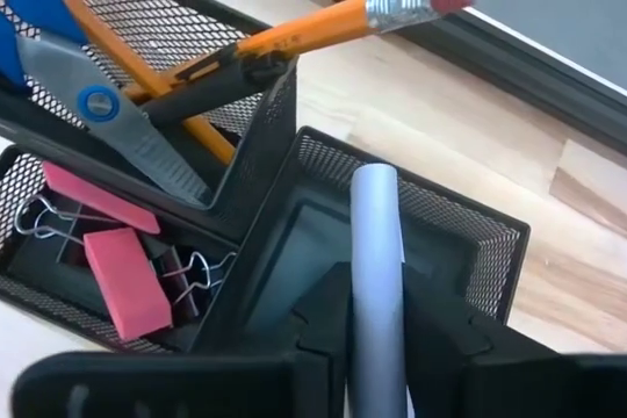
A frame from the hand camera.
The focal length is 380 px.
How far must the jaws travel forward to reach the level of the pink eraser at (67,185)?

5.3 cm.

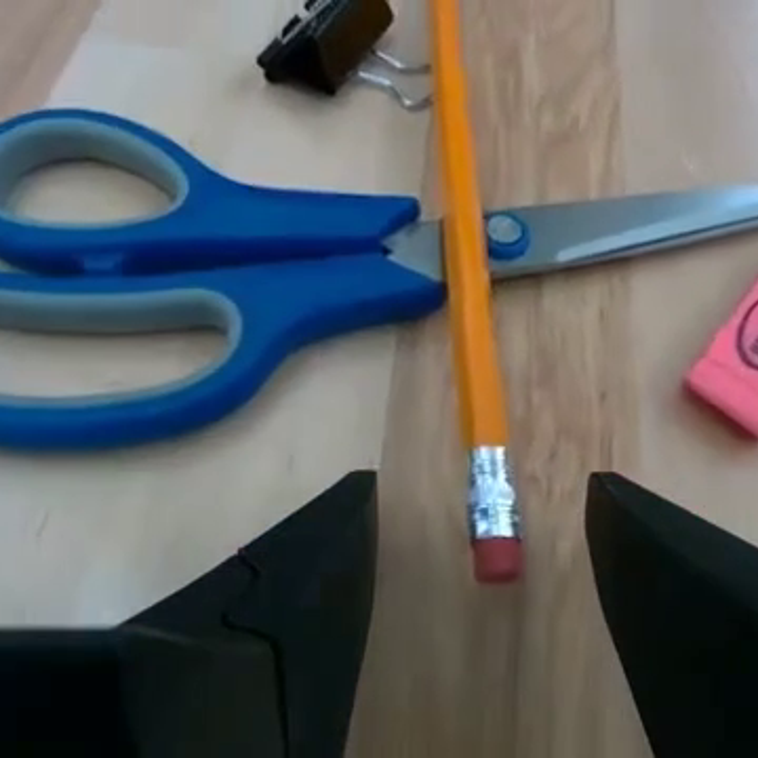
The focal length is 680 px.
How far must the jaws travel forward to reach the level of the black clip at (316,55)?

7.2 cm.

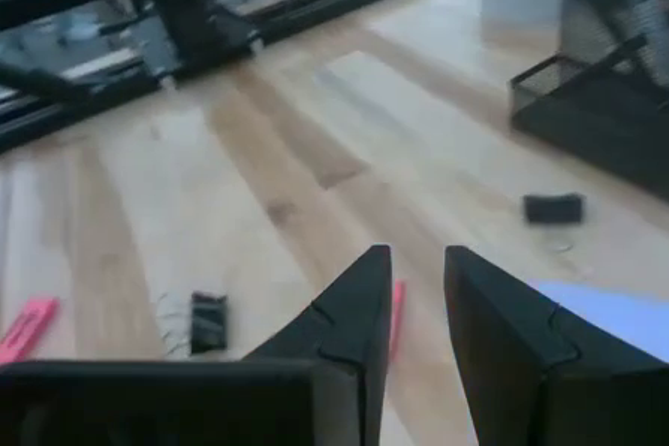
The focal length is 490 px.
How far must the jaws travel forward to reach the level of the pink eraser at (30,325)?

14.6 cm.

